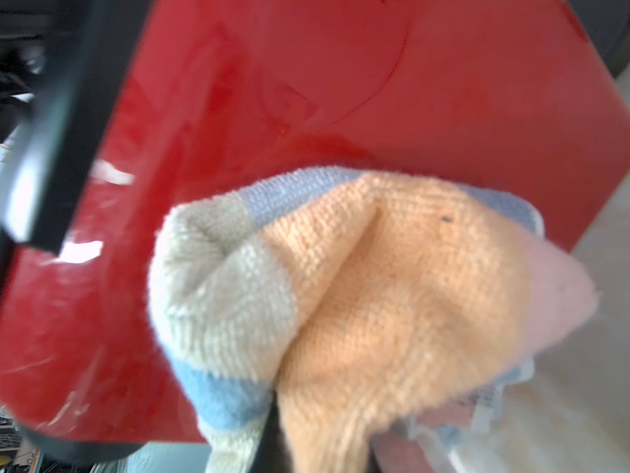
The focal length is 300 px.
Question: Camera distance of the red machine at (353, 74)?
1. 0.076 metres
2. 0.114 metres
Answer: 1

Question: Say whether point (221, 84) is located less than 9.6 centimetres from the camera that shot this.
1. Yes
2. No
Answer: 1

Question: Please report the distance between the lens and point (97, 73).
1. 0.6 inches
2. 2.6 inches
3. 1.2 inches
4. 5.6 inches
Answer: 2

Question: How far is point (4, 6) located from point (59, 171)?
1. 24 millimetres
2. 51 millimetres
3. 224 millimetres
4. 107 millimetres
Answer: 2

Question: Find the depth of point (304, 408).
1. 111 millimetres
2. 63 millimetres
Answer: 2

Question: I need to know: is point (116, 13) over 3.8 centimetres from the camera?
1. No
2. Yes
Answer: 2

